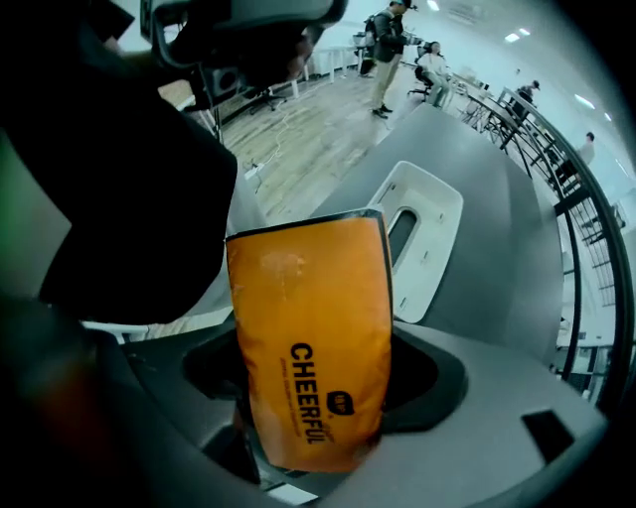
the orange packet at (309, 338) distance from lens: 7.5 cm
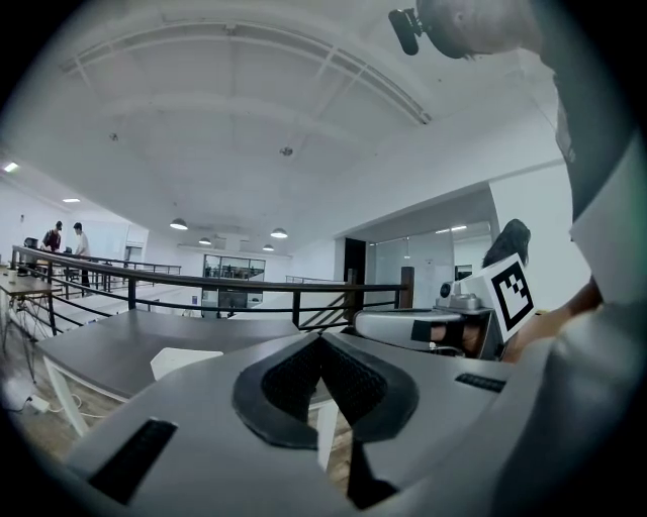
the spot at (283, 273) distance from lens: 625.9 cm
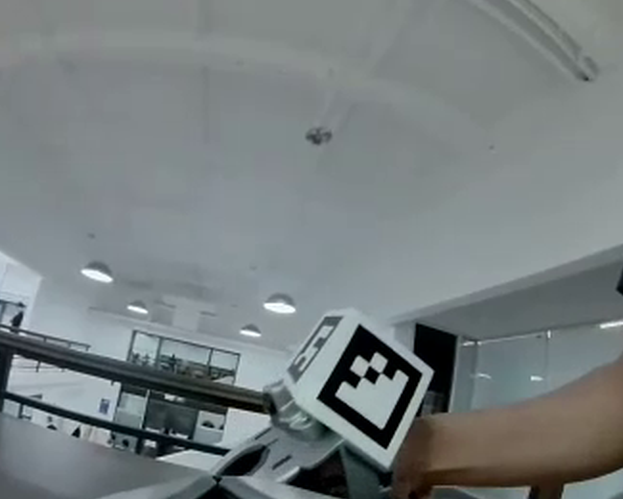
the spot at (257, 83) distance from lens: 267.7 cm
